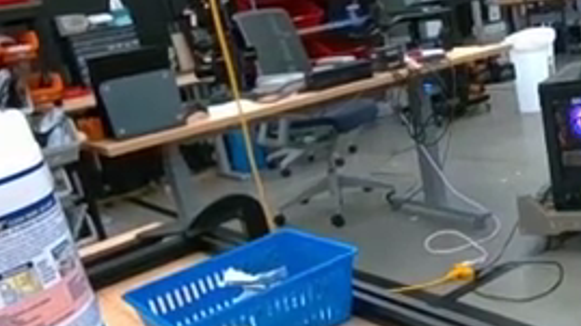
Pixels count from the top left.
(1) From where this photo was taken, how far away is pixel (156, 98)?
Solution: About 2.13 metres.
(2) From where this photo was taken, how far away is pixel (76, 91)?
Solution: About 2.23 metres.
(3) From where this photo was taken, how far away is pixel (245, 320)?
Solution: About 0.50 metres.
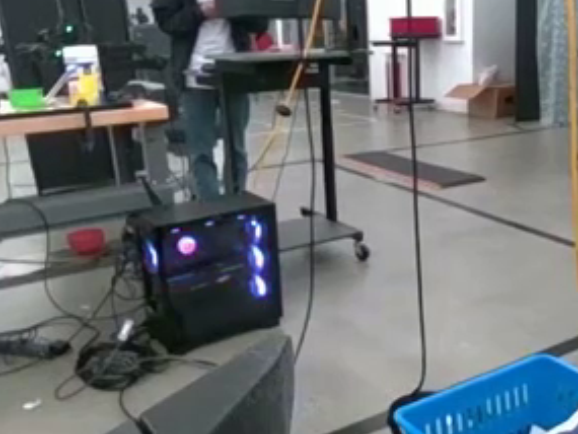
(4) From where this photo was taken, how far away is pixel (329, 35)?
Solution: About 2.52 metres.
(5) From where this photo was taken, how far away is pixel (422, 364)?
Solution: About 1.73 metres.
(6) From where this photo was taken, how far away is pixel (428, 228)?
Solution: About 2.71 metres.
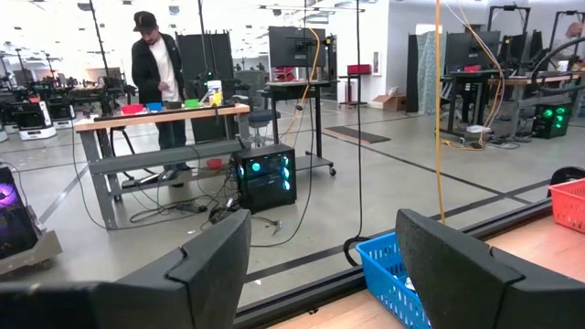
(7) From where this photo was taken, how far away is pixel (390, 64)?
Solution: About 4.48 metres.
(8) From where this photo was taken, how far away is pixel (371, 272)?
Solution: About 0.30 metres.
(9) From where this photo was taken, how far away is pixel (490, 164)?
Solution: About 2.61 metres.
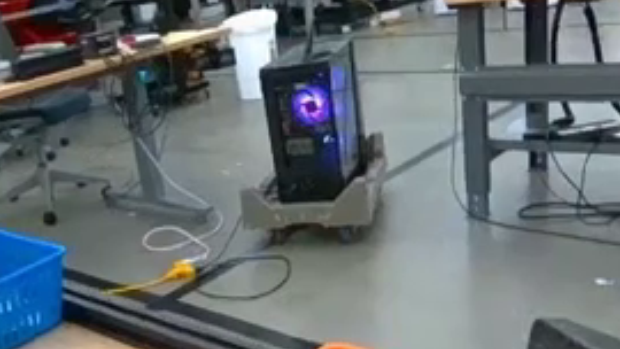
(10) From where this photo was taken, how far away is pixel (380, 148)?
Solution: About 2.83 metres.
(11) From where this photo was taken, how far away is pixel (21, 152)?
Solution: About 3.80 metres.
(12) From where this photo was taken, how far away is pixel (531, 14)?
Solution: About 2.90 metres.
